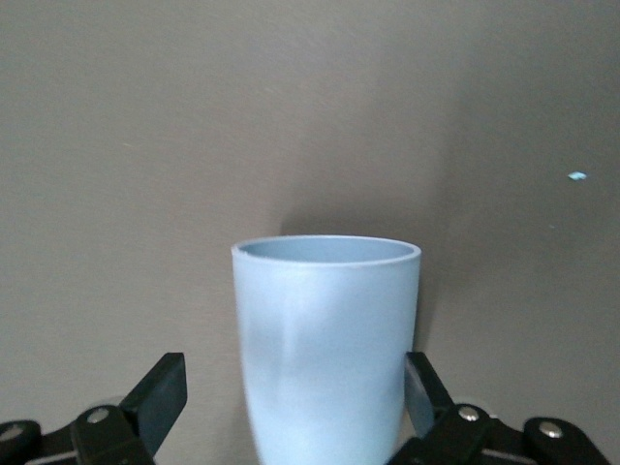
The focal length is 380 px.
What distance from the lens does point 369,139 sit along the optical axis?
193 millimetres

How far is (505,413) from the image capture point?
0.188m

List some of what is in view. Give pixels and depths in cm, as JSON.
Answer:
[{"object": "cup", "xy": [328, 343], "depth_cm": 13.6}]

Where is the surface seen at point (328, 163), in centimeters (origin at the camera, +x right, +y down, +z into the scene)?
(0.8, -3.7, 19.4)

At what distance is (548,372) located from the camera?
0.187m

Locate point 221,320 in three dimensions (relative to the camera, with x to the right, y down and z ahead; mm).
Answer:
(-49, 46, 200)

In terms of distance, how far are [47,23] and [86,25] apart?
0.022 meters

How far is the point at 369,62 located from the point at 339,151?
0.158 feet

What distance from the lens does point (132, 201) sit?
203mm

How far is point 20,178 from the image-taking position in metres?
0.207

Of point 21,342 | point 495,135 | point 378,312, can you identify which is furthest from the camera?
point 21,342

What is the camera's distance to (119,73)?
202 mm

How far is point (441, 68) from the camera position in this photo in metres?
0.189

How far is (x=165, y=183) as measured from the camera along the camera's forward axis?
0.660 feet

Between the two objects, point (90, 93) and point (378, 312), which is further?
point (90, 93)

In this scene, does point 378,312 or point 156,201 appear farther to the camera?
point 156,201

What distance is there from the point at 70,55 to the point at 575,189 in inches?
10.86

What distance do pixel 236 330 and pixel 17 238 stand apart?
13.4 cm
